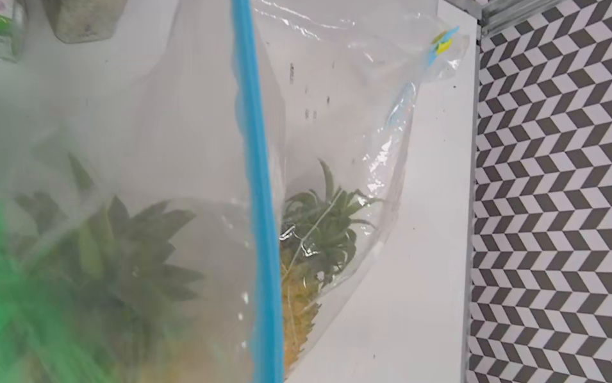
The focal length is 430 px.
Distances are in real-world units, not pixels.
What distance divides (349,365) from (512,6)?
540 mm

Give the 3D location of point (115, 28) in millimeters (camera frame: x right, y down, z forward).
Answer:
(-162, -127, 359)

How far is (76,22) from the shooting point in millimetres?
325

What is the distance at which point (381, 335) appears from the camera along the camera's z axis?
53.9 centimetres

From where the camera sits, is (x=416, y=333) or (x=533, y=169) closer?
(x=416, y=333)

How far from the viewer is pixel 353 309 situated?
51.3cm

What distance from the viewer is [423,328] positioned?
590 mm

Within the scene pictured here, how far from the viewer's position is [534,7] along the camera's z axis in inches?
26.49

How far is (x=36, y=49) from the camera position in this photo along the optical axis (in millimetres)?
333

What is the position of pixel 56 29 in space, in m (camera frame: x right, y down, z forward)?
(-0.200, -0.120, 0.333)

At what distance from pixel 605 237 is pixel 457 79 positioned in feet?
0.90

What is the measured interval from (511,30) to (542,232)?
11.23 inches

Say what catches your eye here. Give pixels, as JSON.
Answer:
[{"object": "pineapple", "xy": [100, 308]}]

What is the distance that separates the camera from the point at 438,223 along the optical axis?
627 mm

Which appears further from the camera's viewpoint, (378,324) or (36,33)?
(378,324)

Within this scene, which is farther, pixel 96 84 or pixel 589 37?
pixel 589 37

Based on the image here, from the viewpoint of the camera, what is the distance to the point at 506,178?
0.69 meters

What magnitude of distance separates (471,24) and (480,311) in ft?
1.34
